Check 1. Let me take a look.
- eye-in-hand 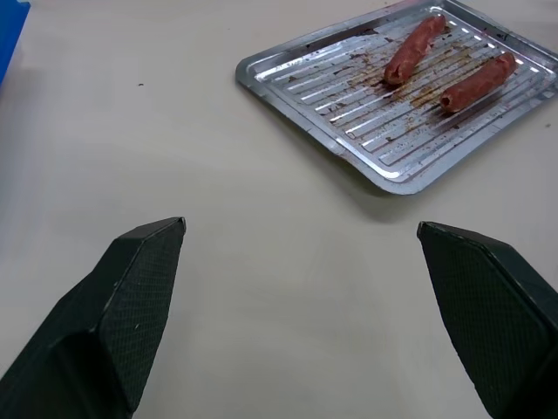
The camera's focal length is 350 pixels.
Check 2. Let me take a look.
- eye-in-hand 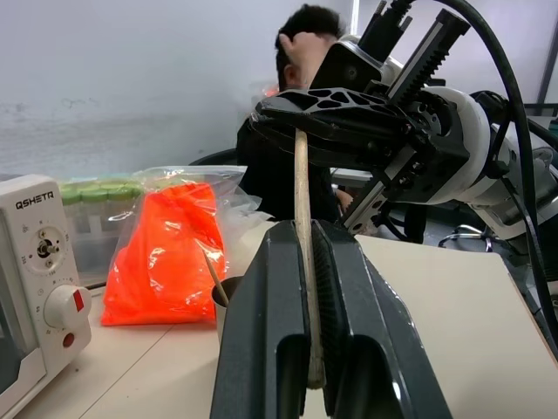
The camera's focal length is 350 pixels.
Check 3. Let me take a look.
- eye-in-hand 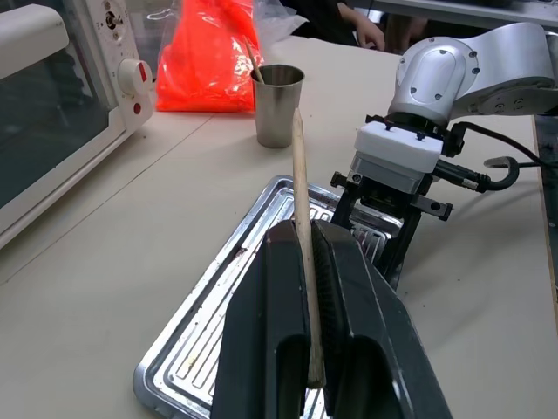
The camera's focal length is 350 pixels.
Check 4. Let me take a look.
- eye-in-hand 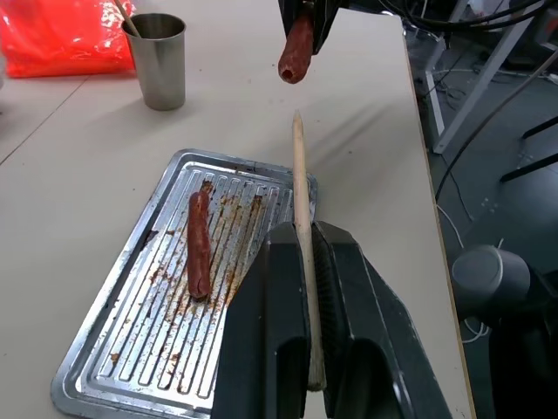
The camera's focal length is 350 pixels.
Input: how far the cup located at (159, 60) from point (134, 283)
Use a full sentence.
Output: The cup located at (159, 60) and point (134, 283) sit about 23.0cm from each other.
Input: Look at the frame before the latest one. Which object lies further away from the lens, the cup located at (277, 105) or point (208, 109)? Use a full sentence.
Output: As for the cup located at (277, 105) and point (208, 109), the farther away is point (208, 109).
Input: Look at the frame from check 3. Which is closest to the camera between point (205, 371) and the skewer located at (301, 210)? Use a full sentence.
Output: Of point (205, 371) and the skewer located at (301, 210), nearest the camera position is the skewer located at (301, 210).
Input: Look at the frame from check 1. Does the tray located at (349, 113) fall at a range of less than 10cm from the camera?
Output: no
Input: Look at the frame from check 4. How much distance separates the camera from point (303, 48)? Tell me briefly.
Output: In camera coordinates, point (303, 48) has a depth of 18.6cm.
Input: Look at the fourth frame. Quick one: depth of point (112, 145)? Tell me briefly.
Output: The picture puts point (112, 145) at a depth of 35.8cm.
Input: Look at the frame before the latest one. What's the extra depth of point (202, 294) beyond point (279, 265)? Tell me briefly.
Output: Measured from the camera, point (202, 294) sits behind point (279, 265) by 20.6cm.
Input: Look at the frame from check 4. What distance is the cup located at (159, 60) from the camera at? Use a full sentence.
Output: The camera sees the cup located at (159, 60) at a depth of 35.2cm.
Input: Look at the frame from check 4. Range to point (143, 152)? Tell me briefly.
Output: The estimated depth of point (143, 152) from the camera is 35.3cm.
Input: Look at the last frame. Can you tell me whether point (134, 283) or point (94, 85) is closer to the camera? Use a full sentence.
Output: Weighing point (134, 283) against point (94, 85) for camera distance, the nearer is point (134, 283).
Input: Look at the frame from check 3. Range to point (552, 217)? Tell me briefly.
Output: The distance from the camera to point (552, 217) is 35.9cm.
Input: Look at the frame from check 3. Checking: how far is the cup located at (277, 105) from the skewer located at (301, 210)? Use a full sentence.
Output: The cup located at (277, 105) and the skewer located at (301, 210) are 32.7cm apart.
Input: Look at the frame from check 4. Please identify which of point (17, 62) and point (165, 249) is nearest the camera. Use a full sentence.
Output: Point (17, 62) and point (165, 249) differ in depth, and the closer of them is point (165, 249).
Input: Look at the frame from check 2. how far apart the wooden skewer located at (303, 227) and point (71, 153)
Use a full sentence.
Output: As the crow flies, the wooden skewer located at (303, 227) to point (71, 153) is 72.8cm.
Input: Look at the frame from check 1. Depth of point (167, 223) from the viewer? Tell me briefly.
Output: The camera depth at point (167, 223) is 9.0cm.
